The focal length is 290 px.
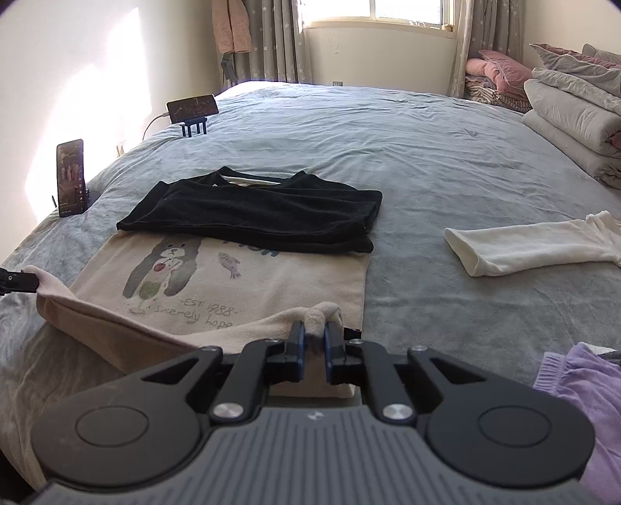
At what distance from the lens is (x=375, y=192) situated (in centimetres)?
41.2

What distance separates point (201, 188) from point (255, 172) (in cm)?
11.2

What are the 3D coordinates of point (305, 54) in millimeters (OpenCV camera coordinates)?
(-64, -1687, 1965)

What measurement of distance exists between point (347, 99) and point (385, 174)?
73.8 centimetres

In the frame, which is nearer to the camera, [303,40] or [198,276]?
[198,276]

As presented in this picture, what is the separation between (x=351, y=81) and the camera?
2140mm

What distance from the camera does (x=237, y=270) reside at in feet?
1.03

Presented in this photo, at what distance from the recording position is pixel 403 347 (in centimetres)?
23.5

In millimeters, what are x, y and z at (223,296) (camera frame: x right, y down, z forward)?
(-92, 40, 285)

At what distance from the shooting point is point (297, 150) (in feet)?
1.95

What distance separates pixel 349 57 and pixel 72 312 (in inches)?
101.18

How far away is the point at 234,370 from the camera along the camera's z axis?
0.246 feet

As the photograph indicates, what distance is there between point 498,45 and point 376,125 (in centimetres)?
213.0

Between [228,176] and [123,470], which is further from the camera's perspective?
[228,176]

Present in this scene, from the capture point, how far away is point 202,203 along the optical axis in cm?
40.9

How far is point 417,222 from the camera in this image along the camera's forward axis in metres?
0.38

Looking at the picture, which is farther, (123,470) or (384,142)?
(384,142)

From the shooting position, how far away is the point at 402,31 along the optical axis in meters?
1.76

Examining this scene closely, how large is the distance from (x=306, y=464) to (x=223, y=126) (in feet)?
3.06

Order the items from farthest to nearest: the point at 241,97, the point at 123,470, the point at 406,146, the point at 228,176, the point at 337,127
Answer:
the point at 241,97, the point at 337,127, the point at 406,146, the point at 228,176, the point at 123,470

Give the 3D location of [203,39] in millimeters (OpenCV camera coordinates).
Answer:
(-930, -1846, 1785)

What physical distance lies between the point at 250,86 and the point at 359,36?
1.30 metres

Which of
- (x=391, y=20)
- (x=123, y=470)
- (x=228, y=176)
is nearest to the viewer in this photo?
(x=123, y=470)
